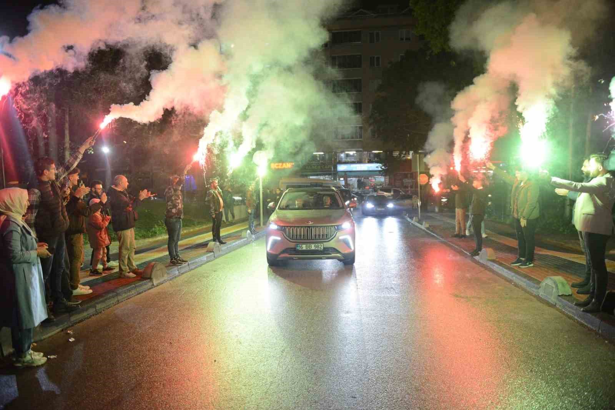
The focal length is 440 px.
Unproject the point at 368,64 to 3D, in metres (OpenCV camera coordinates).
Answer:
(7.98, -18.51, 58.56)

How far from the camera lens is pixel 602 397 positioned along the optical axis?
3.71m

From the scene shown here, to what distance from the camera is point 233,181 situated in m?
30.3

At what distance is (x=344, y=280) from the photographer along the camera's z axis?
8.52 metres

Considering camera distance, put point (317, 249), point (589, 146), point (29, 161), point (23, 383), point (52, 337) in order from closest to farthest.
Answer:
1. point (23, 383)
2. point (52, 337)
3. point (317, 249)
4. point (589, 146)
5. point (29, 161)

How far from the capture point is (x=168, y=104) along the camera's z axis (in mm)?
16719

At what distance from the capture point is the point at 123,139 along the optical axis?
87.7ft

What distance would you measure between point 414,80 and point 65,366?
3133cm

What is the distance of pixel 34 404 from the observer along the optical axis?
12.3ft

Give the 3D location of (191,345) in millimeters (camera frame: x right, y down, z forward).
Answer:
(-1333, 1615, 5094)

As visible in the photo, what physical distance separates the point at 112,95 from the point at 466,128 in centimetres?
1737

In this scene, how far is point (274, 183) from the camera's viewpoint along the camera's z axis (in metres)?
39.3

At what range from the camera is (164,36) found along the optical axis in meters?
14.2

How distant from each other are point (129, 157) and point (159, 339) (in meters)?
36.6

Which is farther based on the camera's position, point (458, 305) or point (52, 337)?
point (458, 305)

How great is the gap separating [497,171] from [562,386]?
17.3ft

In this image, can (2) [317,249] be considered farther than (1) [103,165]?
No

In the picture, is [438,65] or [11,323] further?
[438,65]

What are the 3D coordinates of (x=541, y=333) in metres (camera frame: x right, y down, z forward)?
(2.85, 1.56, 5.40)

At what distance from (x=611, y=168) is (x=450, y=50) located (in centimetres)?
1037

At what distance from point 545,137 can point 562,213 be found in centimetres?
338

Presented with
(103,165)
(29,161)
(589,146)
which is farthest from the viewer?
(103,165)

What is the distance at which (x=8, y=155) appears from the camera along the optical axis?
763 inches
